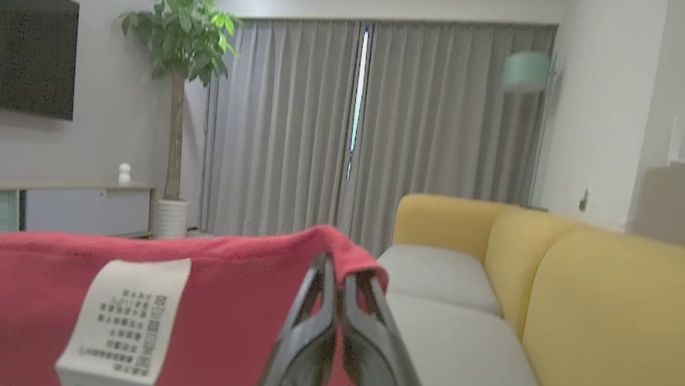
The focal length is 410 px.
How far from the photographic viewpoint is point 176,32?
2900mm

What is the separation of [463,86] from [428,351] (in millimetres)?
2796

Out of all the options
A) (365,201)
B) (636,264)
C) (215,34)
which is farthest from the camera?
(365,201)

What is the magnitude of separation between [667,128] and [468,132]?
196.1cm

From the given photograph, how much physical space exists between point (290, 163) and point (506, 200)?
184.1cm

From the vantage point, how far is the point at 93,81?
2.661 metres

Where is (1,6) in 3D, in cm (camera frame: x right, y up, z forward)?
(-170.2, 93.4, 202.0)

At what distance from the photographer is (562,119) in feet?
8.347

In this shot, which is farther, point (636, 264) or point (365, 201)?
point (365, 201)

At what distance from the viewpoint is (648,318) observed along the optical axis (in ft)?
1.855

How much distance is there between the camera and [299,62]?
3647mm

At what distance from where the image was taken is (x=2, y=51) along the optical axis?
6.695 ft

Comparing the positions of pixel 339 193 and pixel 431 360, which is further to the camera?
pixel 339 193

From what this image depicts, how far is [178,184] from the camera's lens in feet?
10.593

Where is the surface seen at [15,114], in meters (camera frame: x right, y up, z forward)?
(-1.788, 0.430, 2.189)

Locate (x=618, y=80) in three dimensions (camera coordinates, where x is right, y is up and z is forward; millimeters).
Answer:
(1113, 451, 1674)

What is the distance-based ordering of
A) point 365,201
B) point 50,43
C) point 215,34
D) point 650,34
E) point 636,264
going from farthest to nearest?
point 365,201, point 215,34, point 50,43, point 650,34, point 636,264

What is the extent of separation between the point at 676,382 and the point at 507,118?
2.982 meters

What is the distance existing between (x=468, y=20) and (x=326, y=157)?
1539 millimetres

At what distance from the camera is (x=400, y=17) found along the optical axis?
11.091 feet

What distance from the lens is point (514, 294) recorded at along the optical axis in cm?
139.4

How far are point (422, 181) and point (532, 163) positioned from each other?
0.842m

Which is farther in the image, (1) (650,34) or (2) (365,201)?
(2) (365,201)
